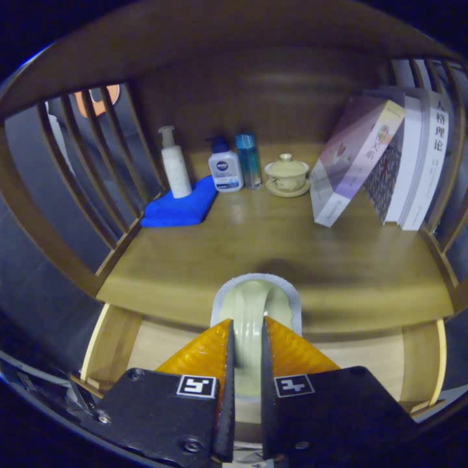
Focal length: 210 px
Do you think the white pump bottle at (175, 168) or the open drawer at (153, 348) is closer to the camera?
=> The open drawer
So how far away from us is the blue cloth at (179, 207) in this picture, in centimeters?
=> About 37.4cm
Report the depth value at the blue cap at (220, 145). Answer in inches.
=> About 14.2in
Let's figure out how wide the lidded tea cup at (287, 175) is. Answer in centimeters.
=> About 7.3cm
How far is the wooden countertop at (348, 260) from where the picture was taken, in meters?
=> About 0.258m
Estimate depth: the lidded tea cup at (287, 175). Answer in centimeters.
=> About 34.4cm
